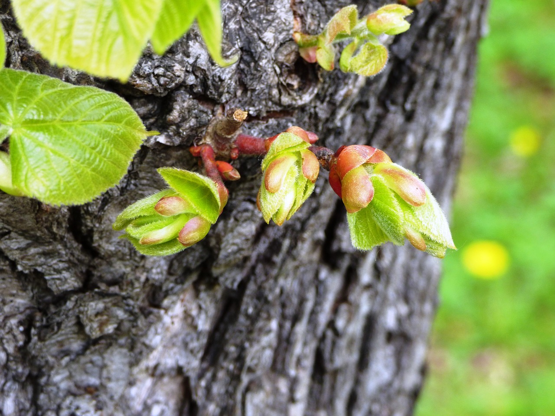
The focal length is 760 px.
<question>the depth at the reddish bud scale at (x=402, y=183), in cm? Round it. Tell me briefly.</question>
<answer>The estimated depth of the reddish bud scale at (x=402, y=183) from the camera is 17 cm.</answer>
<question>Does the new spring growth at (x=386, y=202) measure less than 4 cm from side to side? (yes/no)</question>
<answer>Yes.</answer>
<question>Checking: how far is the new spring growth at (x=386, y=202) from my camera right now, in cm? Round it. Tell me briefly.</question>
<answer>The depth of the new spring growth at (x=386, y=202) is 17 cm.</answer>
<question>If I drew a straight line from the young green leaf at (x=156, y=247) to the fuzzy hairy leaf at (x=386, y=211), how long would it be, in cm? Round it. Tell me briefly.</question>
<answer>The young green leaf at (x=156, y=247) and the fuzzy hairy leaf at (x=386, y=211) are 5 cm apart.</answer>
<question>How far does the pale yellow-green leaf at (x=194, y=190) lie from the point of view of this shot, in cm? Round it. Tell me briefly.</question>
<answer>The depth of the pale yellow-green leaf at (x=194, y=190) is 18 cm.</answer>
